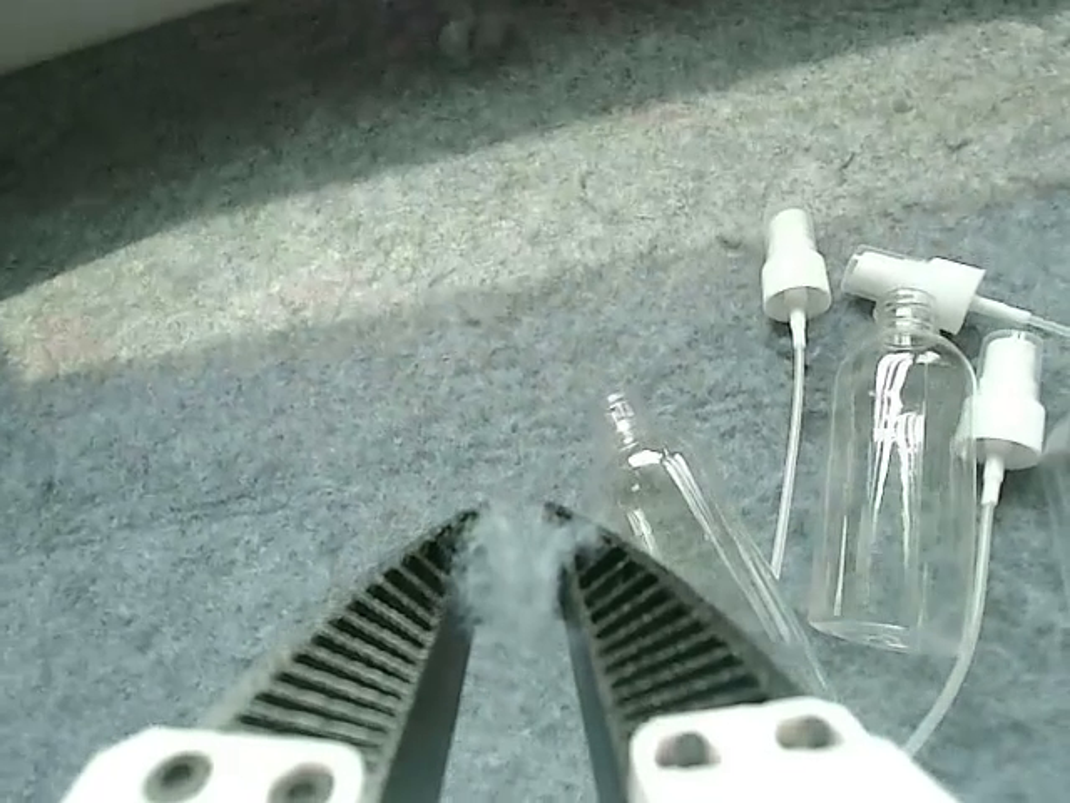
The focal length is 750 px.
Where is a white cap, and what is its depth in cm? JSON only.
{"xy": [793, 271], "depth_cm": 26.2}
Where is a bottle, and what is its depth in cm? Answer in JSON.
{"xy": [896, 547], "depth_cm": 24.0}
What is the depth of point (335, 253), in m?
0.337
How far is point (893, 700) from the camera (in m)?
0.224
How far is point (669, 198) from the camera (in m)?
0.311
